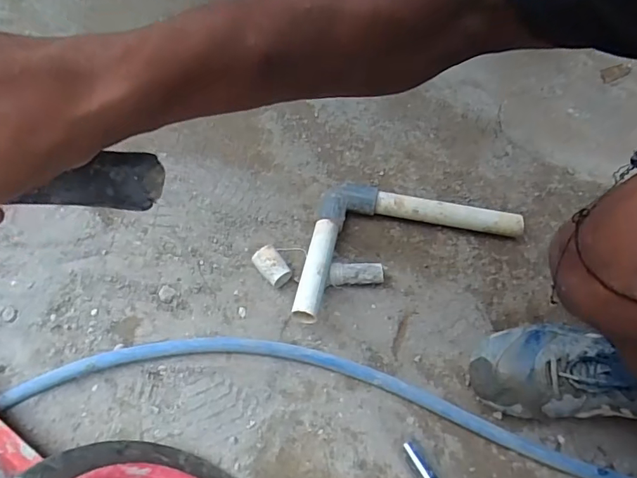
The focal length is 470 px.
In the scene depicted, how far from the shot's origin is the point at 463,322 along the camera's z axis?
2.005ft

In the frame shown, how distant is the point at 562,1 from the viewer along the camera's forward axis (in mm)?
246

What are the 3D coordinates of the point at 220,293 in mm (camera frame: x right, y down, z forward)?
(-131, 73, 640)

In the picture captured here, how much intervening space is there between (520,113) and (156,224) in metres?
0.58

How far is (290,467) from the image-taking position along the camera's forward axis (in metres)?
0.56

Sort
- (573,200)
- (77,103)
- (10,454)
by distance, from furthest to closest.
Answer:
(573,200)
(10,454)
(77,103)

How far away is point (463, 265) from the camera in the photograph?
0.65 m

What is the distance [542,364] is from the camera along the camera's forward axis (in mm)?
530

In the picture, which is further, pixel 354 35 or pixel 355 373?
pixel 355 373

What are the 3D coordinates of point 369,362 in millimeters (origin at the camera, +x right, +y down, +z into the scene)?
(66, 157, 600)

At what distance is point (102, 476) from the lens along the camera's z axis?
1.499 feet

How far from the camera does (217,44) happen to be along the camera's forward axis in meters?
0.20

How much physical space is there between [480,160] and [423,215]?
14.7 cm

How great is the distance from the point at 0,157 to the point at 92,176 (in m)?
0.06

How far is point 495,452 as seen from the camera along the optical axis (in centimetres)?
55.3

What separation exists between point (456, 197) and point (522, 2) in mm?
445

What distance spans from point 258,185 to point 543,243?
0.42m

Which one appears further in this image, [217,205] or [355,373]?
[217,205]

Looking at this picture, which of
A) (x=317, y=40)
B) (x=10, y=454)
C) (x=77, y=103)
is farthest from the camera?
(x=10, y=454)

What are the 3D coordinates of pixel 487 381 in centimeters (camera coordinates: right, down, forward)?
(19.4, 16.3, 53.6)

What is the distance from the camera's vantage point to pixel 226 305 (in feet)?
2.07

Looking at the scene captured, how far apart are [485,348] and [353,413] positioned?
6.97 inches
